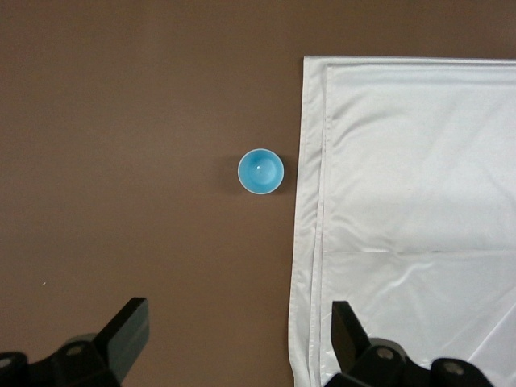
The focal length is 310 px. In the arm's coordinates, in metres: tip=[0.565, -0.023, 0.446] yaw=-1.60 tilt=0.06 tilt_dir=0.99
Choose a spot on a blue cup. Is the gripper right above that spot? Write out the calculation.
Blue cup: at (260, 167)
Going straight down, the gripper lands at: (268, 215)
Error right in the picture: about -0.012 m
Error up in the picture: about 0.094 m
Picture right, in the arm's axes = (cos(yaw), sin(yaw)) = (cos(-1.60), sin(-1.60)) = (-0.029, -1.000)
Picture up, in the arm's axes = (-sin(yaw), cos(yaw)) = (1.000, -0.029)
Move = error right * picture right + error up * picture up = -0.012 * (-0.029, -1.000) + 0.094 * (1.000, -0.029) = (0.094, 0.009) m
Goal = tip + move = (0.565, -0.023) + (0.094, 0.009) = (0.659, -0.014) m
Length of the move = sqrt(0.094^2 + 0.009^2) = 0.094 m
Lined up (within 0.02 m)? 0.094 >= 0.02, so no
